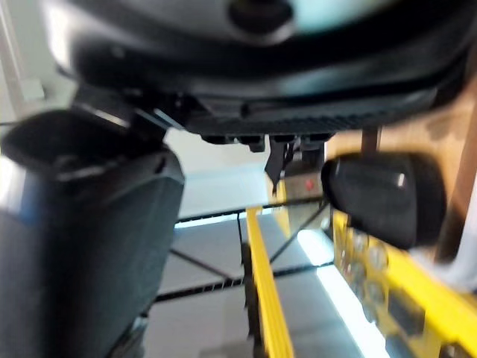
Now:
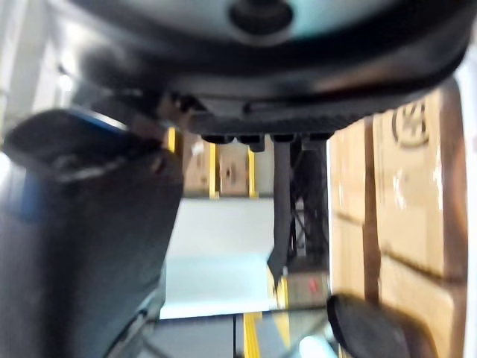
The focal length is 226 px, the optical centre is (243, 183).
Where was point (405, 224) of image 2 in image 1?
hidden
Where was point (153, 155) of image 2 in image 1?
on the gripper
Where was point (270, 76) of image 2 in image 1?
on the gripper
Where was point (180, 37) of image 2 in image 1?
on the gripper
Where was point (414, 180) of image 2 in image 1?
out of view
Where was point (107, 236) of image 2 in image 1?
on the gripper
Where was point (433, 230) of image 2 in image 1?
out of view
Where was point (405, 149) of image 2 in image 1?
out of view
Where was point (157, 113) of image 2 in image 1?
on the gripper
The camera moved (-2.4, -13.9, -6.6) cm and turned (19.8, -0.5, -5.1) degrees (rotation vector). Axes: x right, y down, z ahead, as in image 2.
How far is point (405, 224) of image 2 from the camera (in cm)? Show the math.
In image 1: hidden, so can't triangulate
Estimated depth ≈ 36.9 cm
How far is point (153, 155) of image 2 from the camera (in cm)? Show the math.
In image 1: it moves with the camera, so can't triangulate
Estimated depth ≈ 7.3 cm
